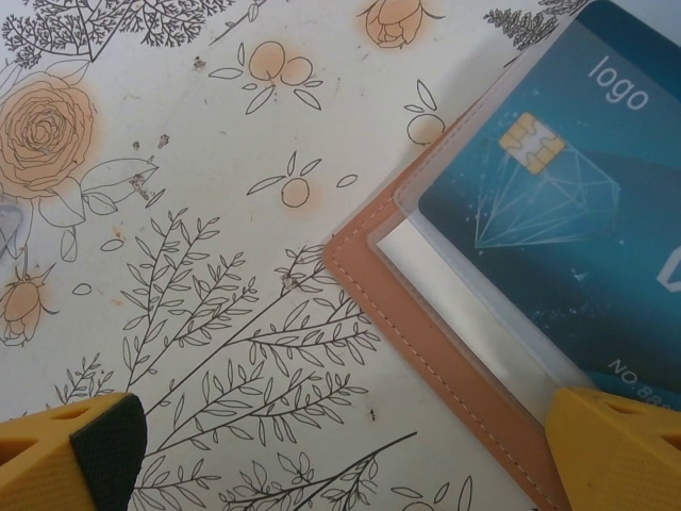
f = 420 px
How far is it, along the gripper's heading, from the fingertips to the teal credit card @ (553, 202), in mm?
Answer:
15
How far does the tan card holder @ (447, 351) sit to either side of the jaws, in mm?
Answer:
right: 25
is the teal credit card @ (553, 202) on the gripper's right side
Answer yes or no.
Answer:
yes
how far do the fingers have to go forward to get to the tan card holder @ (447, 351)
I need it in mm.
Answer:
14
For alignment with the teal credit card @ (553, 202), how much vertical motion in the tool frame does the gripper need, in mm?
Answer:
up: 44
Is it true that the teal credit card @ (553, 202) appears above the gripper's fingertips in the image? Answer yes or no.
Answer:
yes
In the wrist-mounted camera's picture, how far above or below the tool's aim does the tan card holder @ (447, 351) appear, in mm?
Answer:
up: 6
